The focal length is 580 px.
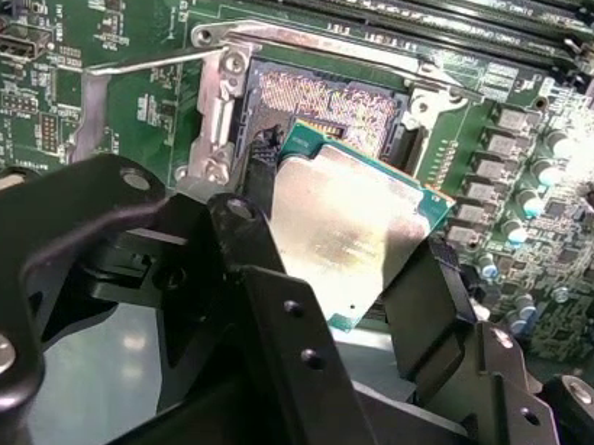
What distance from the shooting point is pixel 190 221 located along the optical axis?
115mm

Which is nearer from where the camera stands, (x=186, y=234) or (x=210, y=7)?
(x=186, y=234)

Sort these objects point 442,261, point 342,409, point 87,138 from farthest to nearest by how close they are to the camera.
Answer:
point 87,138 → point 442,261 → point 342,409

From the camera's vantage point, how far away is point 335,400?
0.243 feet

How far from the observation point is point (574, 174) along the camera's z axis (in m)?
0.23

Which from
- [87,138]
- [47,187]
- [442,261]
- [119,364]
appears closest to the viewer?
[47,187]

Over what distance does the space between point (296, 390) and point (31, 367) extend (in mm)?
32

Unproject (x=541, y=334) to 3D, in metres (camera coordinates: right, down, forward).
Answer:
(0.120, 0.055, 0.277)

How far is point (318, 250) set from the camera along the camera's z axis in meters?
0.15

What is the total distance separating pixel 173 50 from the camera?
20.9cm

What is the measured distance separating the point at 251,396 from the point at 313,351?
0.035 feet

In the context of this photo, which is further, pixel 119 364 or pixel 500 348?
pixel 119 364

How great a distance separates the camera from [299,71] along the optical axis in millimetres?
209

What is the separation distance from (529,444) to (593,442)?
25 millimetres

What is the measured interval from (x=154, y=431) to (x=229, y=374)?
0.02 m

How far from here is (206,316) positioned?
10.0 cm

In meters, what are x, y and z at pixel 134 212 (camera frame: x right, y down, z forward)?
(-0.028, -0.002, 0.100)

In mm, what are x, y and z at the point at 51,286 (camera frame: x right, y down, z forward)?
(-38, 10, 89)

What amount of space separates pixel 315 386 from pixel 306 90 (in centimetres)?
15.4

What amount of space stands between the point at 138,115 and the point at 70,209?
5.46 inches

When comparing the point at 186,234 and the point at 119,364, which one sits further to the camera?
the point at 119,364

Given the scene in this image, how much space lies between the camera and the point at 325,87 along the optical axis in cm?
21.2

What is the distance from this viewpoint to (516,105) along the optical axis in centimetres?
21.6
